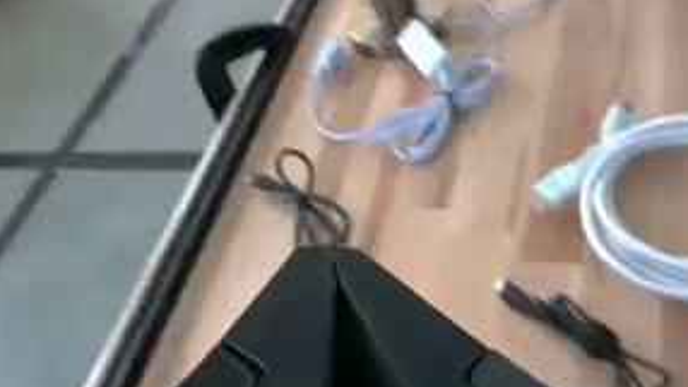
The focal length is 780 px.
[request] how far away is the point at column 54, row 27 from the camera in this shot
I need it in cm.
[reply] About 306.4cm.
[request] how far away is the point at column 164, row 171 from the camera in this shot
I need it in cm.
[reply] About 219.4cm.
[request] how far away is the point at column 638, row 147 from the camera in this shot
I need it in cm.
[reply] About 53.5cm.
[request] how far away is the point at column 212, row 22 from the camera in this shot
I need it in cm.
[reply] About 270.5cm.
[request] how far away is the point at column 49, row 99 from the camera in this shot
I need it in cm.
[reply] About 267.3cm.
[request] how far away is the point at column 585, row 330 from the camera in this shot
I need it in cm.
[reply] About 45.1cm.
